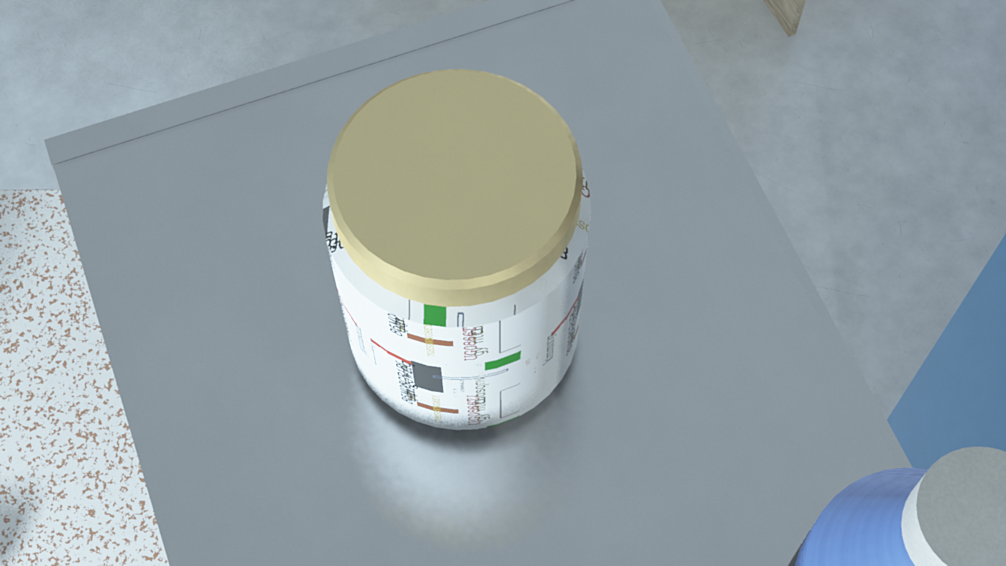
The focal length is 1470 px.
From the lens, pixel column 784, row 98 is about 237.6 cm away.
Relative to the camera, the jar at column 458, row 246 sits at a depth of 41.0 cm.
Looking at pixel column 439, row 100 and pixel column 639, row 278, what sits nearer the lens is pixel column 439, row 100.
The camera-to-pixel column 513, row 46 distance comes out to 57.2 cm.
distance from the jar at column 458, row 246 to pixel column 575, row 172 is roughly 4.1 cm
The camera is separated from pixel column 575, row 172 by 42.1 cm.
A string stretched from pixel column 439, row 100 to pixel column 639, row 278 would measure 12.8 cm.
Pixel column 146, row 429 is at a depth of 50.1 cm.
